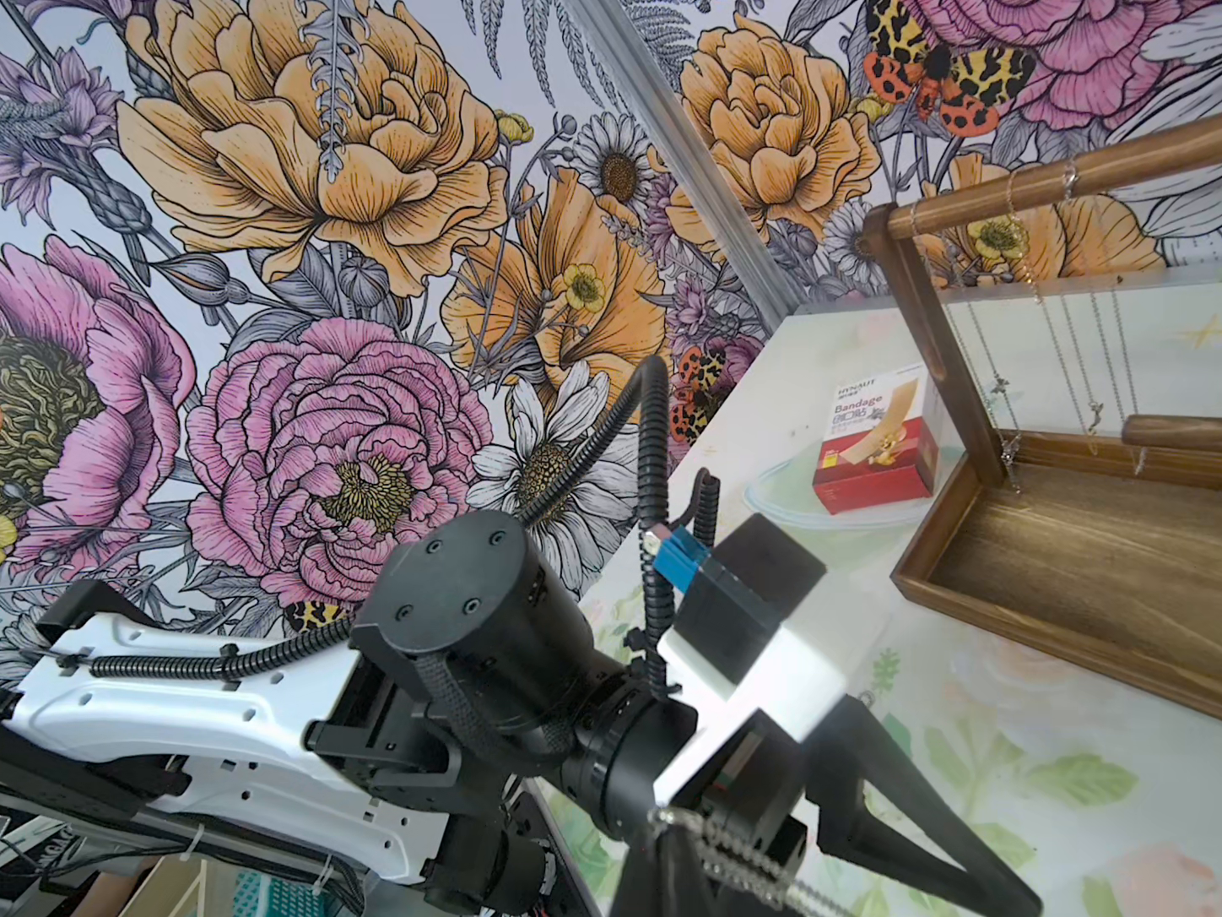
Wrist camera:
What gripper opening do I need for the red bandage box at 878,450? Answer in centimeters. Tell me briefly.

The red bandage box at 878,450 is roughly 10.7 centimeters across.

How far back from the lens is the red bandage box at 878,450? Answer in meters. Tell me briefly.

The range from the camera to the red bandage box at 878,450 is 0.536 meters.

